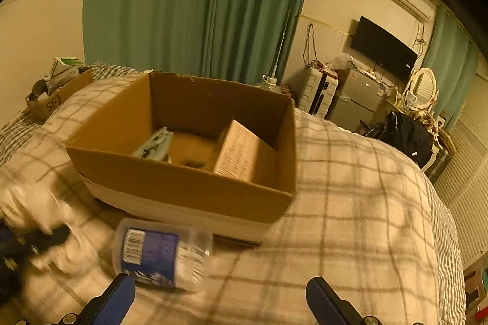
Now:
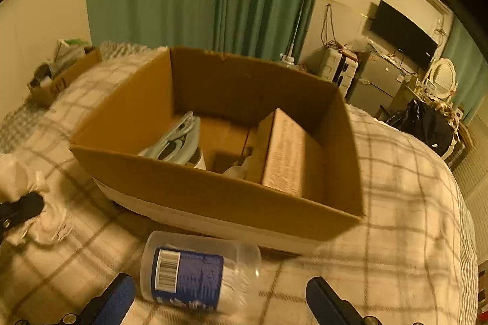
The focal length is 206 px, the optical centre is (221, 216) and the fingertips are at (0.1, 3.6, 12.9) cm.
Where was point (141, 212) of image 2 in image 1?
[119, 206]
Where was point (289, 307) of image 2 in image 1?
[243, 287]
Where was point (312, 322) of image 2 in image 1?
[264, 300]
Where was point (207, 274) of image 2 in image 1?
[165, 248]
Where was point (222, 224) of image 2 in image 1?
[181, 210]
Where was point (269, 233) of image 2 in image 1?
[220, 217]
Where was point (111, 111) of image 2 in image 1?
[98, 124]
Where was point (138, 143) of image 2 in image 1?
[120, 152]
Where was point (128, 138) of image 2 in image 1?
[112, 146]
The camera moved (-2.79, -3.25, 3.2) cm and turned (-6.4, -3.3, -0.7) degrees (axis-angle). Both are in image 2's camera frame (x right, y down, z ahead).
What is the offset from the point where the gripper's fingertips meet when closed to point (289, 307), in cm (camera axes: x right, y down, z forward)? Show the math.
Match in image 1: (243, 287)
Lens distortion: too large to triangulate
Depth ≈ 16.2 cm
Right of the camera ≈ 6.0 cm
Down from the camera ≈ 8.0 cm
From the fingertips = (right, down, depth) − fingertips = (6.0, 8.0, 16.2) − (0.1, 3.6, 12.9) = (5.9, 4.4, 3.3) cm
If I closed now, would that point be between the fingertips? no
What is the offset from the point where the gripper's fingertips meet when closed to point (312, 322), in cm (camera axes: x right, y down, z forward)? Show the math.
Match in image 1: (264, 300)
Lens distortion: too large to triangulate
Depth ≈ 14.3 cm
Right of the camera ≈ 7.5 cm
Down from the camera ≈ 8.9 cm
From the fingertips = (right, down, depth) − fingertips = (7.5, 8.9, 14.3) − (0.1, 3.6, 12.9) = (7.4, 5.3, 1.4) cm
If I closed now, would that point be between the fingertips? no
